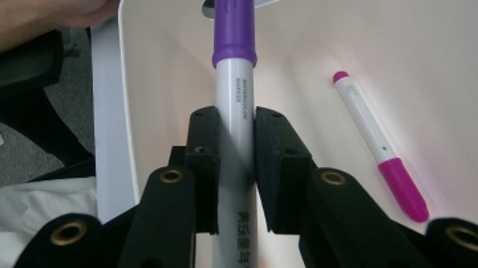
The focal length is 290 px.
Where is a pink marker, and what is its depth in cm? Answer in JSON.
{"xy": [392, 167], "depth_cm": 22.0}
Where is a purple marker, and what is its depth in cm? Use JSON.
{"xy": [235, 244], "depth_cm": 8.2}
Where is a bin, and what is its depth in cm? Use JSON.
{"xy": [384, 20], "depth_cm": 21.4}
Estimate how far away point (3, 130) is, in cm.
118.7
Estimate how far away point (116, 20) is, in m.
0.377
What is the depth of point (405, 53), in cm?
20.8
